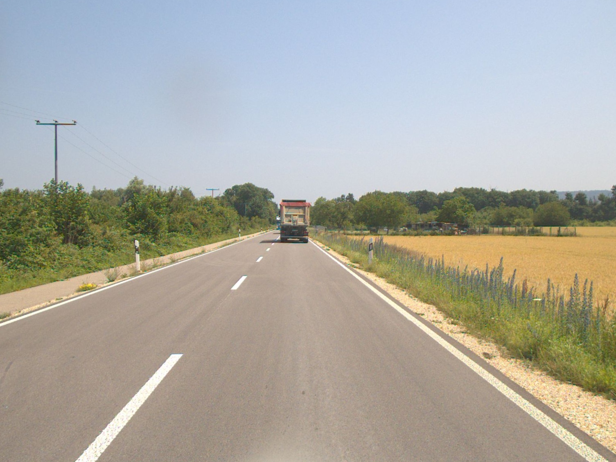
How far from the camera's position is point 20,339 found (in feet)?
30.9

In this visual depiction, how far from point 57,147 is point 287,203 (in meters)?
25.1

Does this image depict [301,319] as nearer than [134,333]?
No

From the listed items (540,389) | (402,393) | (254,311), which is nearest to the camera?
(402,393)

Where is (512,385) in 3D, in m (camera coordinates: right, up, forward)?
(2.00, -1.44, 6.49)

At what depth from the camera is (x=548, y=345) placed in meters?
7.97

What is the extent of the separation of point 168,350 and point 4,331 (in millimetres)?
3674

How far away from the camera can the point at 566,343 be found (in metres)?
7.90

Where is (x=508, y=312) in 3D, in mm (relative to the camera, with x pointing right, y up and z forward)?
(3160, -1226, 10446)

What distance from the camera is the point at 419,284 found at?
16237mm

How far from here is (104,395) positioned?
6.03 meters

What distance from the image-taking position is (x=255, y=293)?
14.8 meters

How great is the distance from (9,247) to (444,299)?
17691 millimetres

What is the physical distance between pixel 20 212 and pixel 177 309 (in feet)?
53.4

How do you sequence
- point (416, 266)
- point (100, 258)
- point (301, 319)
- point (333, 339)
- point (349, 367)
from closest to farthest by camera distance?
point (349, 367) → point (333, 339) → point (301, 319) → point (416, 266) → point (100, 258)

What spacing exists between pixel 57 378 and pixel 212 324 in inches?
141

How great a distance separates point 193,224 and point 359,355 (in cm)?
6048

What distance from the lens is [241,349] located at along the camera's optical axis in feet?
26.8

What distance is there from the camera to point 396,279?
18.8m

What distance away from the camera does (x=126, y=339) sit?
9.08m

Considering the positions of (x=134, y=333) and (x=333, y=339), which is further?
(x=134, y=333)

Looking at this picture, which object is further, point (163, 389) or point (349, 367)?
point (349, 367)

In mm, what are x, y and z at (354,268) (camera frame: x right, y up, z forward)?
(1687, -1304, 24039)
